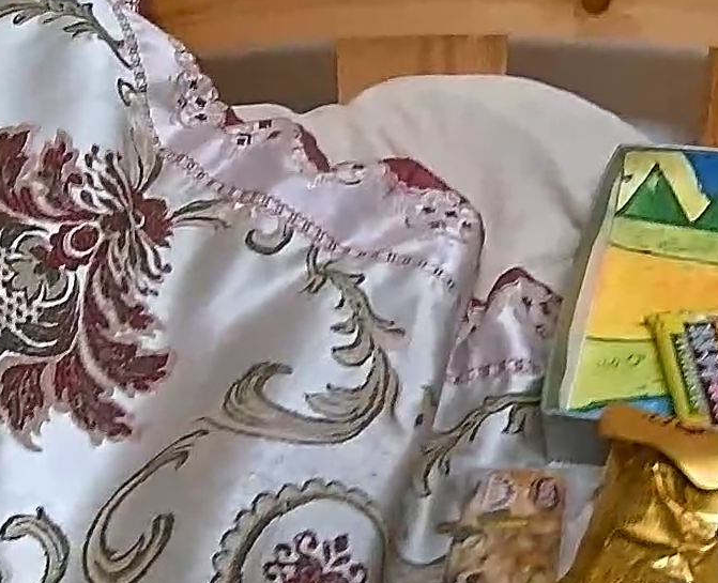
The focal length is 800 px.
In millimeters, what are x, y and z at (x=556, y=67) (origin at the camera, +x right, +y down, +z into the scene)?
(132, -164, 545)

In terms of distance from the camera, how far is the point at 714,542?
247 mm

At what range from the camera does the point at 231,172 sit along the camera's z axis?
446 mm

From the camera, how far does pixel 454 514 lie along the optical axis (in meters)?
0.309

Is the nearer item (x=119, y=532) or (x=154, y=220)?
(x=119, y=532)

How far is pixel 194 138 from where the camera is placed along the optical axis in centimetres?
46.6

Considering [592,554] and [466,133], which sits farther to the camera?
[466,133]

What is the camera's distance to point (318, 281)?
0.380 m

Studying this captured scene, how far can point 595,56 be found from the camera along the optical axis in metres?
0.535

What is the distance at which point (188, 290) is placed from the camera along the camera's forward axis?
38.6cm

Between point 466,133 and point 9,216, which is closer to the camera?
point 9,216

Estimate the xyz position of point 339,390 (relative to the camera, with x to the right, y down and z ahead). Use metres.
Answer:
(-0.008, 0.039, 0.312)

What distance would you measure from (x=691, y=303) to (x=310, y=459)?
24.4cm

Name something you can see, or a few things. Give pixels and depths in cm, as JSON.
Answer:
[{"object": "gold foil pouch", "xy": [655, 563], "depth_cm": 24.5}]

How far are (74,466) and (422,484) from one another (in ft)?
0.475

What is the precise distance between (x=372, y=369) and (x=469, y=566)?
0.110 m

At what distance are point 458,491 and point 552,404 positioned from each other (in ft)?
0.186

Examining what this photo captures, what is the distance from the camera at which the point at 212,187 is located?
438 millimetres
